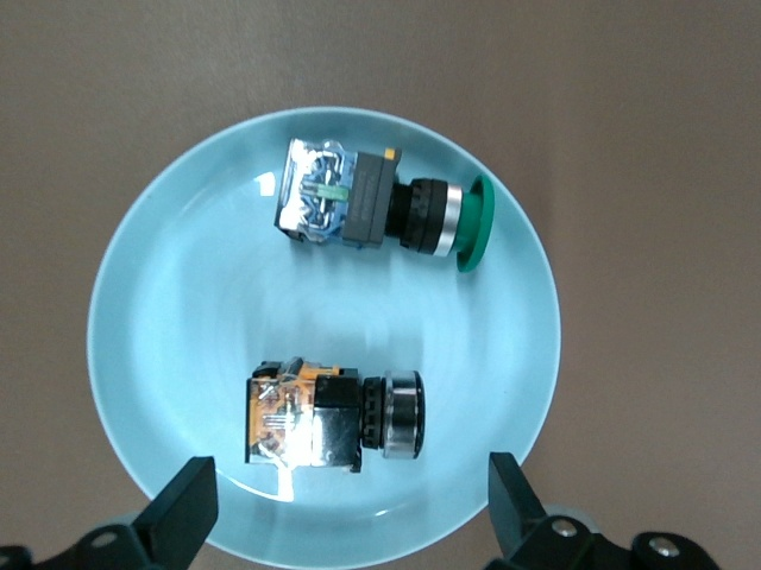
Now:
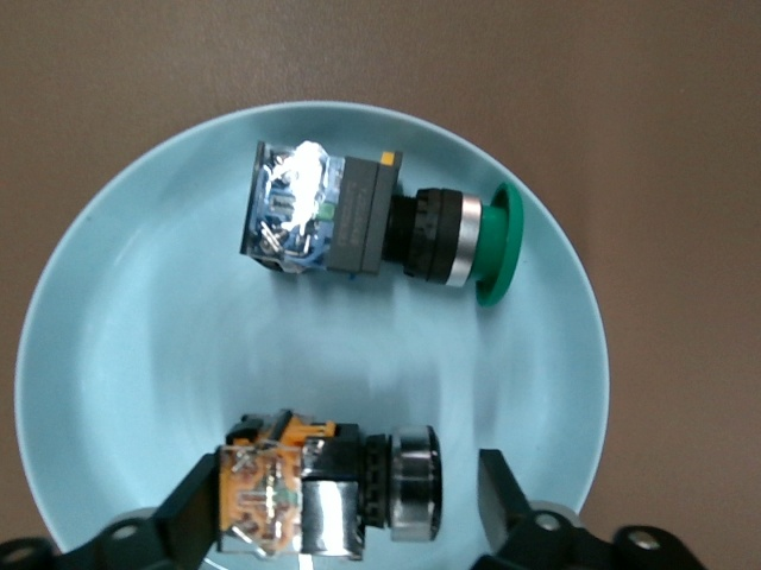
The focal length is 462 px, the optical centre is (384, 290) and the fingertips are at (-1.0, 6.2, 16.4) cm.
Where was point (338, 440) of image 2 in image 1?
[343, 377]
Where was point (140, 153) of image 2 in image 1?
[190, 146]
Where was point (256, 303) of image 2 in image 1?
[278, 268]
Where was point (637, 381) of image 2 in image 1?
[584, 343]
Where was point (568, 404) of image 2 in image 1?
[529, 357]
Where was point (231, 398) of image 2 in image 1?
[255, 346]
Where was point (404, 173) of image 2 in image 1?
[401, 166]
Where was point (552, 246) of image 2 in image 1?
[518, 228]
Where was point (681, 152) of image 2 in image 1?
[623, 154]
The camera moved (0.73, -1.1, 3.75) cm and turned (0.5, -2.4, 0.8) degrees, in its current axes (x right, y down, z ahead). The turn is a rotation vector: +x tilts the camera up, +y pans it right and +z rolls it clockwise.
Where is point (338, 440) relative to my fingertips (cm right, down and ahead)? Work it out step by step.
In image 1: (343, 377)
Lens distortion: small
With the camera's turn undone = (343, 377) rotated by (-0.5, 2.4, -0.8) degrees = (364, 381)
Parallax in y = 381 - 440 = -59 px
Pixels from centre = 381 - 290 = 91 px
Depth = (focal length * move down - pixels from centre * move ahead) / parallax = (462 * (-1.1) - 91 * 3.75) / (-59) = (-508.2 - 341.25) / (-59) = -849.45 / (-59) = 14.4 cm
Right of the camera = (x - centre x) * depth / focal length = (338 - 384) * 14.4 / 462 = -1.4 cm
Down from the camera = (y - centre y) * depth / focal length = (440 - 290) * 14.4 / 462 = 4.7 cm
Offset = (right, down, depth) - fingertips = (-1.4, 4.7, 14.4) - (-1.0, 6.2, 16.4) = (-0.4, -1.5, -2.0) cm
Between the fingers? maybe
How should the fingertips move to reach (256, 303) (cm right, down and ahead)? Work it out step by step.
In image 1: (278, 268)
Lens distortion: small
With the camera's turn undone = (278, 268) rotated by (-0.5, 2.4, -0.8) degrees = (298, 274)
Parallax in x = 298 - 256 = 42 px
Pixels from centre = 298 - 384 = -86 px
Depth = (focal length * move right - pixels from centre * move ahead) / parallax = (462 * 0.73 - (-86) * 3.75) / 42 = (337.26 - (-322.5)) / 42 = 659.76 / 42 = 15.7 cm
Right of the camera = (x - centre x) * depth / focal length = (256 - 384) * 15.7 / 462 = -4.3 cm
Down from the camera = (y - centre y) * depth / focal length = (303 - 290) * 15.7 / 462 = 0.4 cm
Offset = (right, down, depth) - fingertips = (-4.3, 0.4, 15.7) - (-1.0, 6.2, 16.4) = (-3.3, -5.8, -0.7) cm
Between the fingers? no
